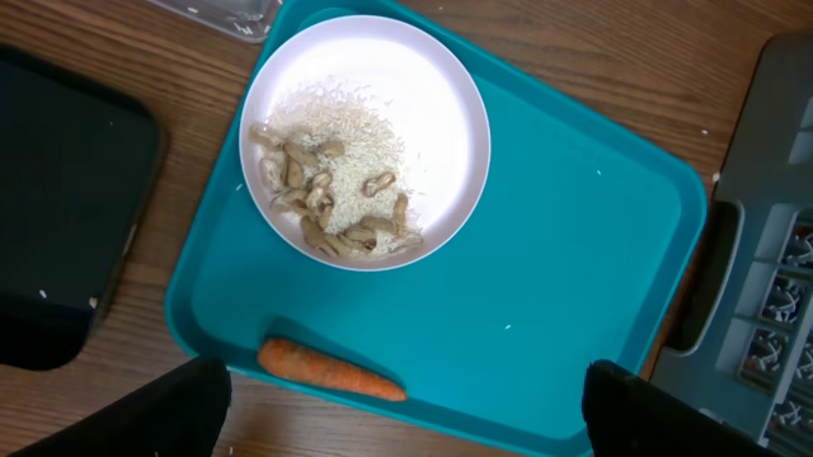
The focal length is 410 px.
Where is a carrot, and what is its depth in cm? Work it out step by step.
Position in the image: (292, 361)
Endpoints: (261, 350), (395, 400)
Size in the image = √((395 - 261)² + (400 - 350)²) = 143 px
Real size ≈ 11.8 cm
Depth = focal length · real size / size in the image = 410 · 11.8 / 143 = 33.8 cm
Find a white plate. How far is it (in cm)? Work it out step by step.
Position in the image: (369, 51)
Endpoints: (240, 142), (489, 142)
Size in the image = 489 - 240 = 249 px
Real size ≈ 18.5 cm
Depth = focal length · real size / size in the image = 410 · 18.5 / 249 = 30.5 cm
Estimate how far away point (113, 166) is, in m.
0.287
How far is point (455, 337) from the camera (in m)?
0.362
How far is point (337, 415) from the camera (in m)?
0.350
